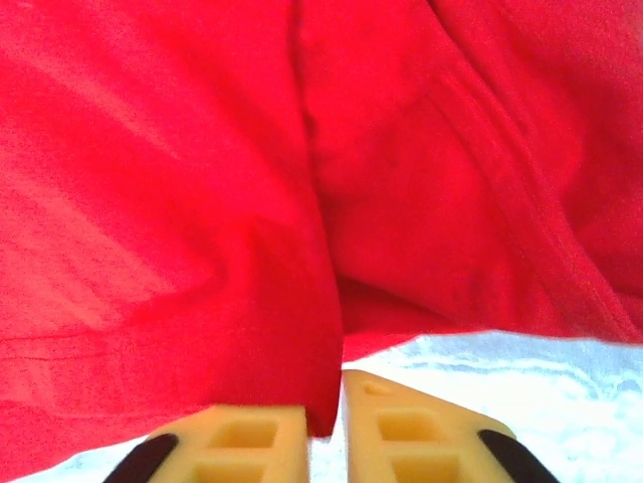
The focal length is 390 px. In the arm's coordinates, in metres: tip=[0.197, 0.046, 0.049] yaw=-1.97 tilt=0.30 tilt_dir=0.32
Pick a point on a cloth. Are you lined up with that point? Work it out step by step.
Cloth: at (255, 195)
Spot straight below the gripper: (348, 325)
Offset right in the image ≈ -0.027 m
Offset up in the image ≈ 0.043 m
Image right, in the arm's axes = (cos(yaw), sin(yaw)) = (cos(-1.97), sin(-1.97)) = (-0.389, -0.921)
Image up, in the arm's axes = (-sin(yaw), cos(yaw)) = (0.921, -0.389)
Move = offset right * image right + offset up * image up = -0.027 * (-0.389, -0.921) + 0.043 * (0.921, -0.389) = (0.050, 0.008) m
Goal = tip + move = (0.197, 0.046) + (0.050, 0.008) = (0.247, 0.054) m
Length of the move = sqrt(0.050^2 + 0.008^2) = 0.051 m
Lined up (within 0.02 m)? 0.051 >= 0.02, so no
